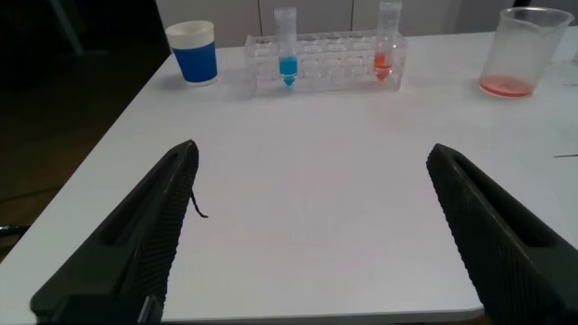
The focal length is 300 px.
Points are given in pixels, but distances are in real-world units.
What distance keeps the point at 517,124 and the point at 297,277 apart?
13.83 inches

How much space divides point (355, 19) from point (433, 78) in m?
0.936

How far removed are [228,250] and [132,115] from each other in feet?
1.021

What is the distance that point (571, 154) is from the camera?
1.112 ft

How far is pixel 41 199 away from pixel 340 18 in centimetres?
164.7

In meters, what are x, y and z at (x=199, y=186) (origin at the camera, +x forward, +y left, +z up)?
(0.328, 0.097, -0.026)

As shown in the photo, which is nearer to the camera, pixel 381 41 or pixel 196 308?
pixel 196 308

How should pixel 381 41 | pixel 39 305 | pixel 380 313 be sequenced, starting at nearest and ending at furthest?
pixel 39 305 < pixel 380 313 < pixel 381 41

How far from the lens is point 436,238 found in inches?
10.32

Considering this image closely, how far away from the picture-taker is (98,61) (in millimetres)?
2784

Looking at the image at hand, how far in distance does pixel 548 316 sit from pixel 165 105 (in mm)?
497

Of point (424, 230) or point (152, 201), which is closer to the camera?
point (152, 201)

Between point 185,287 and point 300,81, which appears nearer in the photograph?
point 185,287

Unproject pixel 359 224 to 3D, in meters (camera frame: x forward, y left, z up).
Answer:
(0.277, -0.065, -0.057)

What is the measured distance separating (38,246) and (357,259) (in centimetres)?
29.3

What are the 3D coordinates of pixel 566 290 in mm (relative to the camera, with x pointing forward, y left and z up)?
(63, -57, -26)

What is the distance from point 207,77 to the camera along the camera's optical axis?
20.28 inches

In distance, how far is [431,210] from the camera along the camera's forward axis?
0.939 ft

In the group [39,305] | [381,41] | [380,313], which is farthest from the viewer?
[381,41]

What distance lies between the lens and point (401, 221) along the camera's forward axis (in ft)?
0.913

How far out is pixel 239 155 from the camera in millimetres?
368

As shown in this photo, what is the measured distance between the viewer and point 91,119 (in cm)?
200.4

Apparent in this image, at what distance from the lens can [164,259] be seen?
8.4cm
